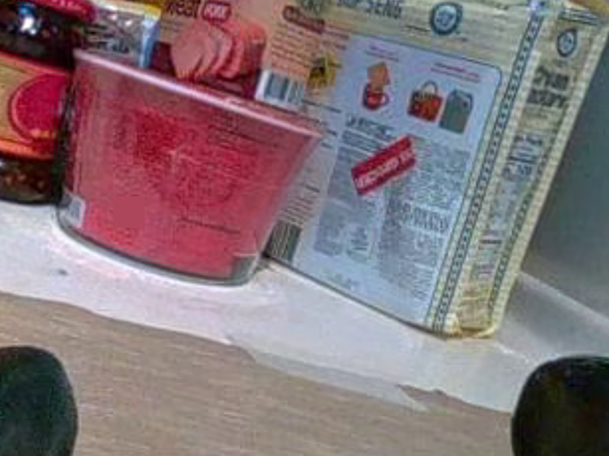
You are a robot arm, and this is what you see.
how much farther the surface at (340, 155) is than the surface at (195, 292): 9.9 cm
camera depth of the surface at (60, 246): 36.5 cm
farther from camera (the surface at (364, 451) vs the surface at (564, 443)): the surface at (364, 451)
distance from camera to the surface at (135, 431): 19.9 cm
